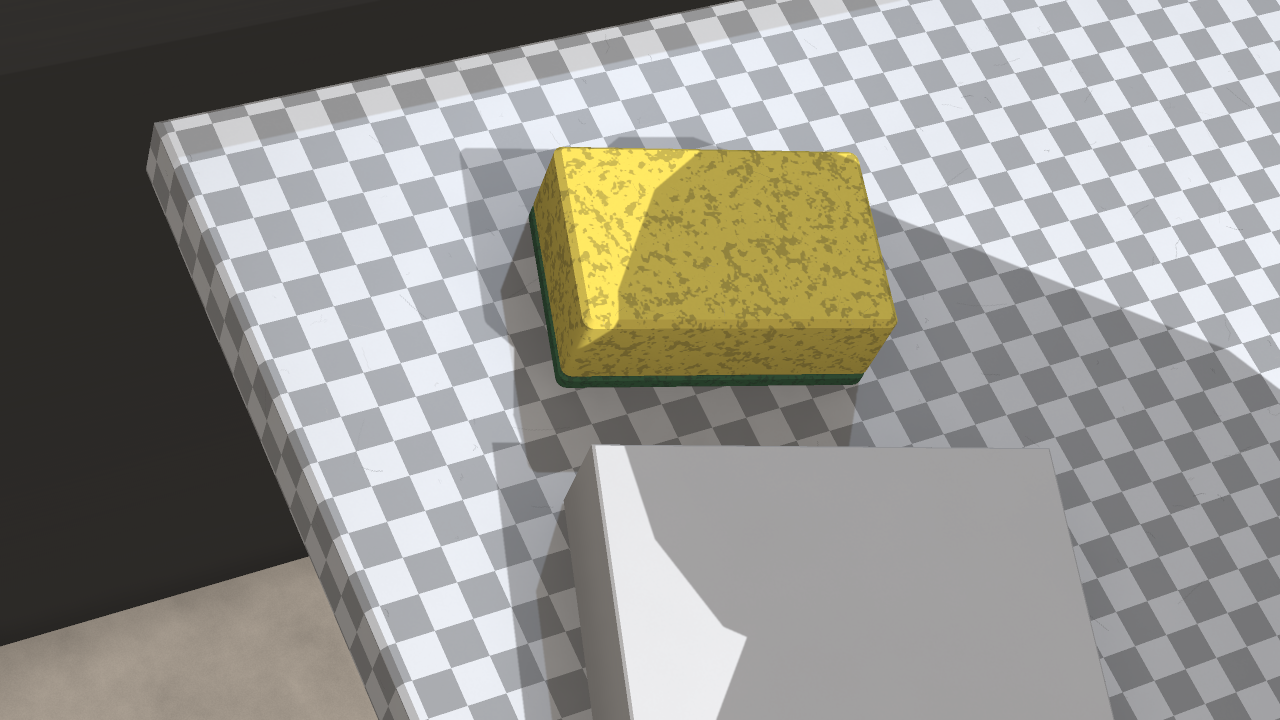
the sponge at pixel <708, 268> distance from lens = 78.4 centimeters
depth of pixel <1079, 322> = 86.0 centimeters
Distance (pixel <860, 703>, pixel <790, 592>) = 3.7 centimeters
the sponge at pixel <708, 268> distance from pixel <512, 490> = 9.0 centimeters
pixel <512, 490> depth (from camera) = 77.1 centimeters
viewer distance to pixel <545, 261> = 80.4 centimeters
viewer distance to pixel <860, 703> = 72.3 centimeters
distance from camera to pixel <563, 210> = 78.4 centimeters
